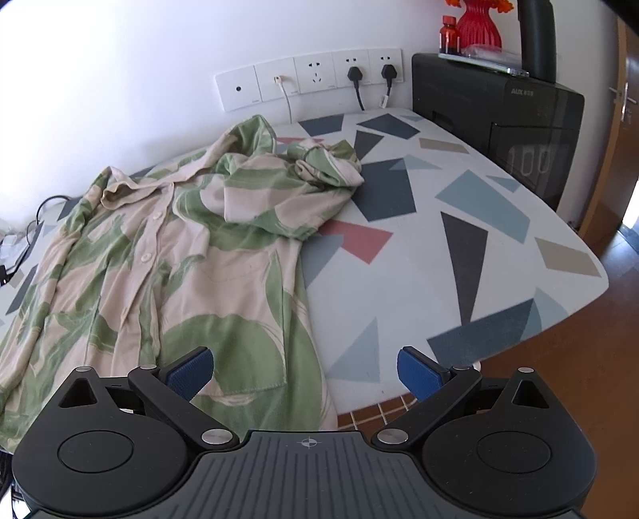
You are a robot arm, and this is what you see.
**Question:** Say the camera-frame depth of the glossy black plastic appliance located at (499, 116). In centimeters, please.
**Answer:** Maybe 38.7 cm.

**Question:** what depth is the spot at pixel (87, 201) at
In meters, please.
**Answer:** Approximately 0.467 m.

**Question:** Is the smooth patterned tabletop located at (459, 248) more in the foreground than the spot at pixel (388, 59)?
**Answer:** yep

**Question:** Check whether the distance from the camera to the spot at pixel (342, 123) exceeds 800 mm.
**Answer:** nope

